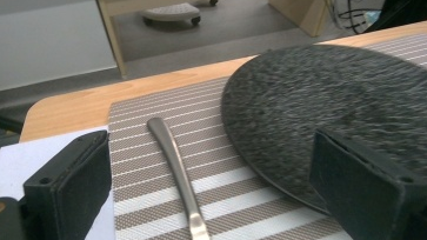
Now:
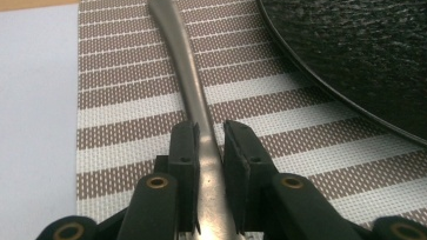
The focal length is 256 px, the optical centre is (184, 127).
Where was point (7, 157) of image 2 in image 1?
hidden
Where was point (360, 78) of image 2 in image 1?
[290, 169]
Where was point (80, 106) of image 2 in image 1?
[115, 200]
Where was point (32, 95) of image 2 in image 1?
hidden
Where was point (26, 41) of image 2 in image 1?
hidden
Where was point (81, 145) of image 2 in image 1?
[118, 227]
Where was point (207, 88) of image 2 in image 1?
[193, 182]
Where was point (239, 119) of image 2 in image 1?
[218, 201]
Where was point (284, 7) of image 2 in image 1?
[241, 123]
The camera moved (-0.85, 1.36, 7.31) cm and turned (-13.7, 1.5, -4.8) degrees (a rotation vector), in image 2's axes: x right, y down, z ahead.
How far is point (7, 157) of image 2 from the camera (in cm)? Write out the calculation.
Match in image 1: hidden, so can't triangulate
Depth by eye ≈ 11.4 cm
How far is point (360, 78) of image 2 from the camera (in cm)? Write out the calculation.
Match in image 1: (290, 169)
Lens distortion: small
Corrected for the turn = (290, 169) rotated by (13.7, -1.5, 4.8) degrees = (280, 116)
Disparity in x = 280 - 360 = -80 px
Pixels from centre = 280 - 184 = 96 px
Depth = (focal length × move right - pixels from centre × move ahead) / disparity = (256 × (-0.85) - 96 × 7.31) / (-80) = (-217.6 - 701.76) / (-80) = -919.36 / (-80) = 11.5 cm
